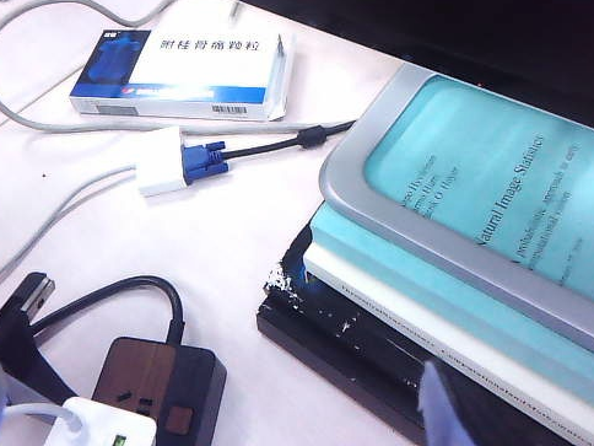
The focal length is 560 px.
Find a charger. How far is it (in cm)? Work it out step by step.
Position in the image: (172, 383)
Edge pixels: (98, 380), (218, 404)
Apparent size = √((218 − 98)² + (404 − 380)²) = 122 px
Physical size ≈ 7.7 cm
Distance from the camera = focal length × physical size ÷ apparent size = 560 × 7.7 ÷ 122 = 35.3 cm
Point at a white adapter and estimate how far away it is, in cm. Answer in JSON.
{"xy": [108, 426], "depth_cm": 25.1}
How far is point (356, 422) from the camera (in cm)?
34.5
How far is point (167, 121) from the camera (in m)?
0.525
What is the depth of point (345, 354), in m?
0.340
